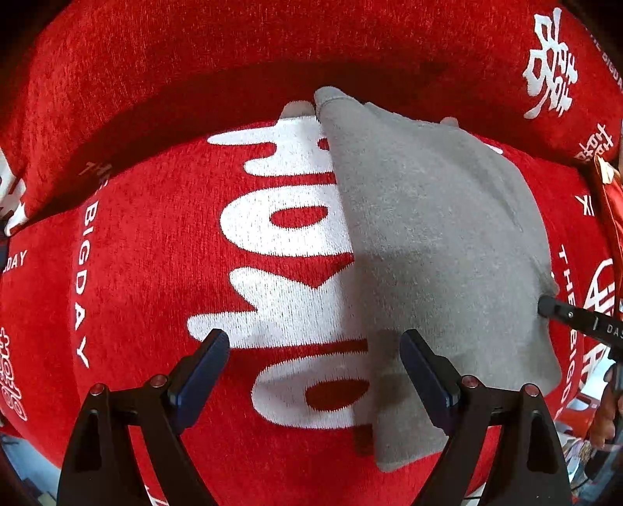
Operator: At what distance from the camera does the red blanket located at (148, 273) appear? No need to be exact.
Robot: That's 0.19 m.
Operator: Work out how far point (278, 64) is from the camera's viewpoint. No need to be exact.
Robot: I'd say 0.15 m.
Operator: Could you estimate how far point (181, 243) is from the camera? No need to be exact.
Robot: 0.19 m or so.
